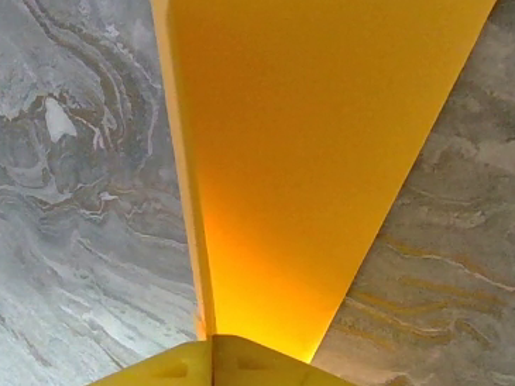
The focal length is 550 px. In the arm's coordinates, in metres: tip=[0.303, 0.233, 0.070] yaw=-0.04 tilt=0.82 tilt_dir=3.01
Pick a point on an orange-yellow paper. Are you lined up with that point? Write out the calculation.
Orange-yellow paper: at (312, 69)
Spot straight below the gripper: (381, 249)
Error right in the picture ≈ -0.006 m
Error up in the picture ≈ 0.045 m
Picture right, in the arm's axes = (cos(yaw), sin(yaw)) = (cos(-0.04), sin(-0.04)) = (0.999, -0.040)
Picture up, in the arm's axes = (-sin(yaw), cos(yaw)) = (0.040, 0.999)
Move = error right · picture right + error up · picture up = -0.006 · (0.999, -0.040) + 0.045 · (0.040, 0.999) = (-0.004, 0.045) m
Target = tip + move = (0.303, 0.233) + (-0.004, 0.045) = (0.299, 0.278) m
Distance to move = √((-0.004)² + 0.045²) = 0.045 m
Lined up (within 0.02 m)? 0.045 ≥ 0.02, so no
